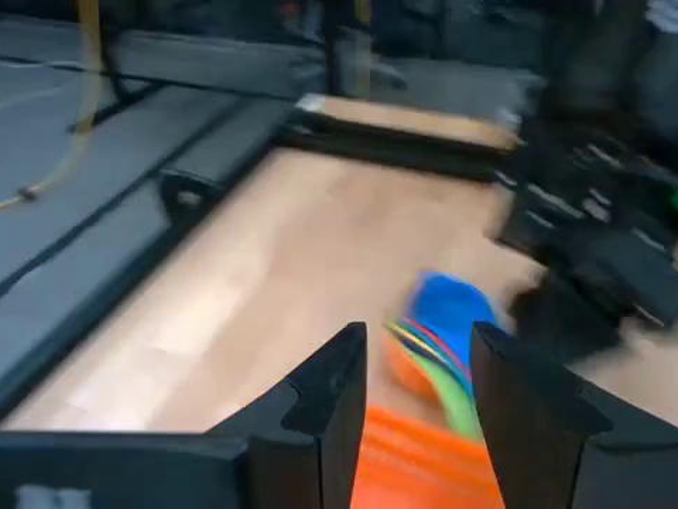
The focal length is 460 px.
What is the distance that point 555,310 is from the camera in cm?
26.2

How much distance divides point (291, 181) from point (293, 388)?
0.527 m

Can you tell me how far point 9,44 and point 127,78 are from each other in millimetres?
1394

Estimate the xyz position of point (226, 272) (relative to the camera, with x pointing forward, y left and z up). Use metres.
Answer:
(0.466, 0.111, -0.018)

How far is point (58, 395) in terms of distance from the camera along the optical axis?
14.54 inches

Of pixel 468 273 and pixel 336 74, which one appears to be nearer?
pixel 468 273

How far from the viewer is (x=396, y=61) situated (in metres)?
3.146

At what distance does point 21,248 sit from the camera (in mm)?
1887

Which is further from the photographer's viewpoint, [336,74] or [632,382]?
[336,74]

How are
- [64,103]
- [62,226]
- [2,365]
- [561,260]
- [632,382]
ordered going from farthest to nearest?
[64,103], [62,226], [2,365], [632,382], [561,260]

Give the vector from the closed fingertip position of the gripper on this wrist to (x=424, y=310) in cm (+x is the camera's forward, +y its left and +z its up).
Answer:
(22.0, -4.4, -2.0)

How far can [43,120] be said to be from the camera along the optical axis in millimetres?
2772

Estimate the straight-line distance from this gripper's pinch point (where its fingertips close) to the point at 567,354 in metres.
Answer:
0.194

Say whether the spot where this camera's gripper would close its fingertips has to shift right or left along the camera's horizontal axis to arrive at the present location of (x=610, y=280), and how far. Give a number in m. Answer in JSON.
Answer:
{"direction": "right", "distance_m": 0.123}

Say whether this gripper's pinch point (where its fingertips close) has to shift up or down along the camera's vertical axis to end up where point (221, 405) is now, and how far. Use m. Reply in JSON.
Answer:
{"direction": "down", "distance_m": 0.095}

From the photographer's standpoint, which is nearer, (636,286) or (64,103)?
(636,286)

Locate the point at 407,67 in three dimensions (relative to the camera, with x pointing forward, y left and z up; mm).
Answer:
(3077, -469, 1268)

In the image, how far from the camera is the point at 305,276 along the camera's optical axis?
45.5 cm

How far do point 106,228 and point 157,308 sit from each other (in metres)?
1.725

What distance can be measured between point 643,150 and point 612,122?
0.023 meters

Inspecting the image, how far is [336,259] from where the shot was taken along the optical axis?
1.543 ft

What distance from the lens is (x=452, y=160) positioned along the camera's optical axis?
1.915 feet

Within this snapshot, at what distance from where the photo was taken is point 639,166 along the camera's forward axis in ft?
0.804

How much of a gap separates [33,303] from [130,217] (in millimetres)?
517

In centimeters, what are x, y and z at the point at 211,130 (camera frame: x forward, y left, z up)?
(259.7, 70.2, 68.4)

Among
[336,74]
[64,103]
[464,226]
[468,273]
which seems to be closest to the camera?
[468,273]

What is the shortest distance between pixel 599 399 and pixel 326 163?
1.870 feet
